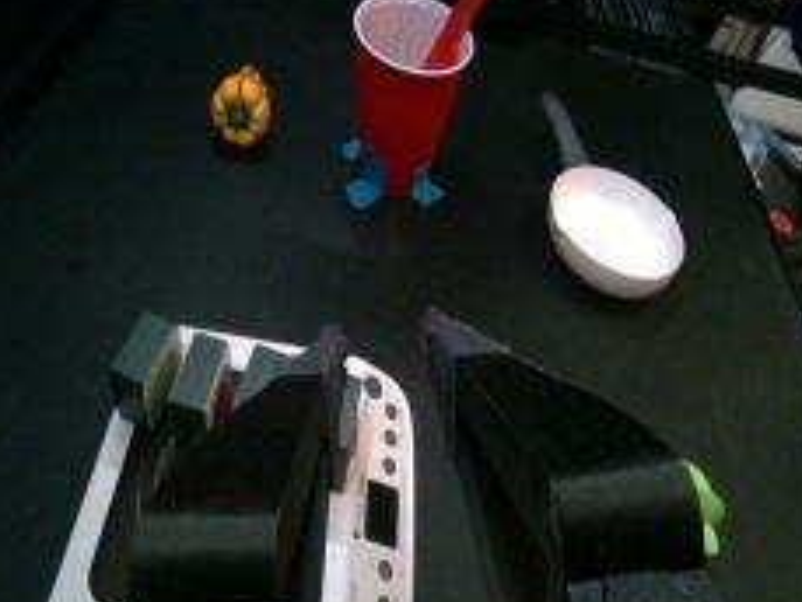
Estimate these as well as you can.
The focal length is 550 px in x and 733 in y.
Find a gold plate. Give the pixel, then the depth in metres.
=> I'd need a view that shows the gold plate, and this one doesn't.
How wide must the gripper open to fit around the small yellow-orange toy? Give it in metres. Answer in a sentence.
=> The small yellow-orange toy is approximately 0.053 m in width.
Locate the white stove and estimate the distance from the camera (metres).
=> 386,565, 0.300 m
